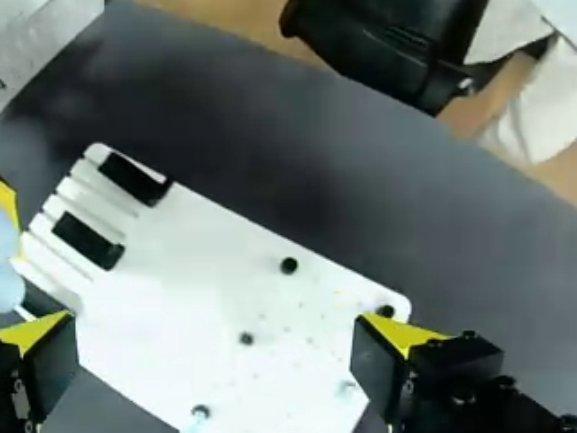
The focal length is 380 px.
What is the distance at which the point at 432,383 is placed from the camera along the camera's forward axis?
0.072 meters

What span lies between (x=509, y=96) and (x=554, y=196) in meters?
1.375

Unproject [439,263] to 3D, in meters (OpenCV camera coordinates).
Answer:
(0.126, 0.040, 0.299)

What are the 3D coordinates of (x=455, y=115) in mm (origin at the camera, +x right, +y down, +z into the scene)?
(656, -369, 1335)

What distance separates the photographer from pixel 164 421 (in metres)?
0.230

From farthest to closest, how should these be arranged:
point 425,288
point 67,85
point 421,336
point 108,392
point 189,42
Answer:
point 189,42 → point 67,85 → point 425,288 → point 108,392 → point 421,336

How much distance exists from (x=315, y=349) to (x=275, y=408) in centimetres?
5.0

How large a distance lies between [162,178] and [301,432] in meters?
0.221

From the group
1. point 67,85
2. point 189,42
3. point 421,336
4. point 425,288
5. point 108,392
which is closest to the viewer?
point 421,336

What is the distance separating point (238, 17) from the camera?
4.785ft

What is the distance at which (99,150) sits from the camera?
295 millimetres

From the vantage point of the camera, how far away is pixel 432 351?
0.083 m

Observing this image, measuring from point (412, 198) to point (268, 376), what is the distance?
18.6 cm

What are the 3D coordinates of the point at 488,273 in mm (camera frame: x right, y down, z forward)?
(177, 52, 300)

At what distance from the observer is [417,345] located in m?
0.088

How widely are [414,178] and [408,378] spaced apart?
269 mm

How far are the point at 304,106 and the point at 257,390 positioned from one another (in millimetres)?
246

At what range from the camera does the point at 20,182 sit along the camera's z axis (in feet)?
0.925

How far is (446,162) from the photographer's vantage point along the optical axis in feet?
1.109

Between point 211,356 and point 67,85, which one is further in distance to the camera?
point 67,85

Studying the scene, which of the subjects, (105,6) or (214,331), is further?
(105,6)

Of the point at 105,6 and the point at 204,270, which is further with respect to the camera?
the point at 105,6

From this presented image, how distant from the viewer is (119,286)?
10.02 inches
